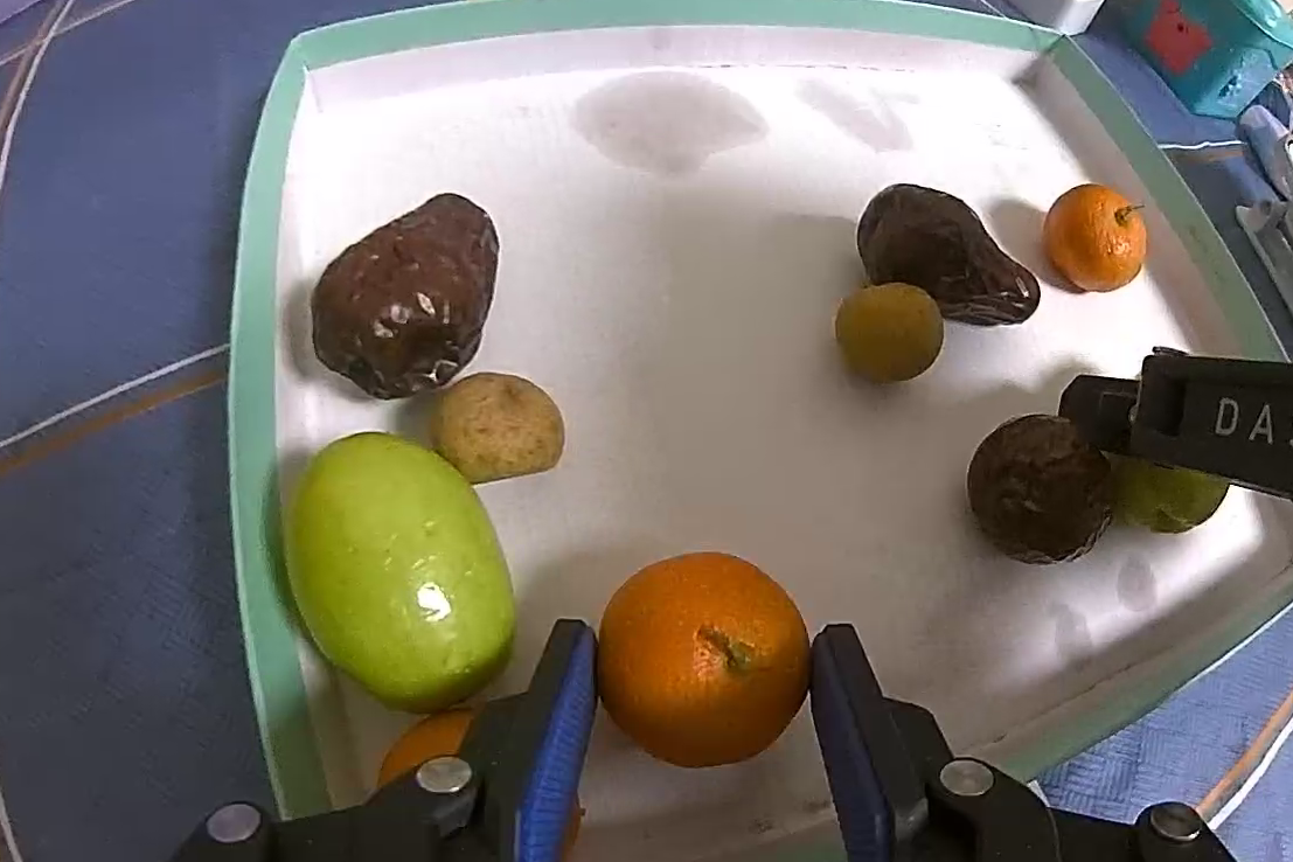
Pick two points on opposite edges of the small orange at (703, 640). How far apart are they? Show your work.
Physical size ≈ 3.7 cm
Edge pixels: (703, 553), (703, 765)
Size in pixels = 765 - 553 = 212 px
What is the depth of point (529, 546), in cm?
14.6
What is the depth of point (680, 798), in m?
0.131
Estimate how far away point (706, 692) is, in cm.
11.0
